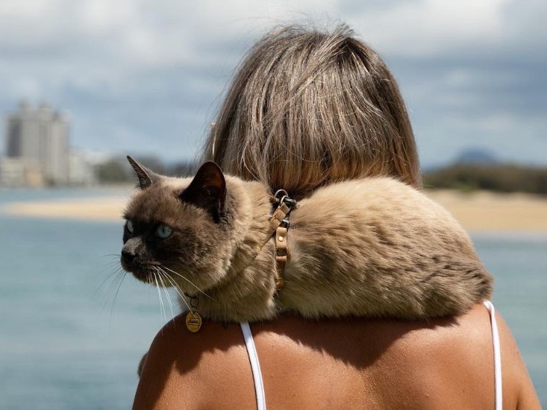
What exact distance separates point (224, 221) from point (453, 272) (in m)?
0.60

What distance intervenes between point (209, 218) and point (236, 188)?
109mm

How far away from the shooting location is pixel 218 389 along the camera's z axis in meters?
1.68

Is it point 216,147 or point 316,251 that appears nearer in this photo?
point 316,251

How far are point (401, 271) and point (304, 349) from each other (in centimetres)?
32

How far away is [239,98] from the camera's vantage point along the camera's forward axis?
2.26 m

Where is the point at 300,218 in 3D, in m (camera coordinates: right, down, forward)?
(0.07, 0.03, 1.94)

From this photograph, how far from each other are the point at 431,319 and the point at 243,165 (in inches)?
26.9

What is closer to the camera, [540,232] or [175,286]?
[175,286]

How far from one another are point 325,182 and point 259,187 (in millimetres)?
214

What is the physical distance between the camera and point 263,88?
2.21m

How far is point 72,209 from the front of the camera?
182 ft

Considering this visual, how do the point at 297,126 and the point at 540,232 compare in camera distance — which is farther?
the point at 540,232

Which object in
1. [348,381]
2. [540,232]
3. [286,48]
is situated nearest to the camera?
[348,381]

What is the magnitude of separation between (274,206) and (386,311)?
0.40 meters

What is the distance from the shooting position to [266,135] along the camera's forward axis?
6.92 ft

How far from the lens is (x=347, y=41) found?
2.33 metres

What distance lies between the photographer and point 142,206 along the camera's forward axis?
2.10 meters

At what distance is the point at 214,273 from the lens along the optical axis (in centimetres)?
194

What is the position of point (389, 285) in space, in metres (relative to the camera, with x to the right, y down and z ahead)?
(0.29, 0.20, 1.86)

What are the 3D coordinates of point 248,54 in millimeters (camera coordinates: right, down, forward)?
(-81, -478, 2398)

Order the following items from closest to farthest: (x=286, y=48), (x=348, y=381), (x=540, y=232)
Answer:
(x=348, y=381) < (x=286, y=48) < (x=540, y=232)

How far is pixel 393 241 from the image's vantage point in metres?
1.90
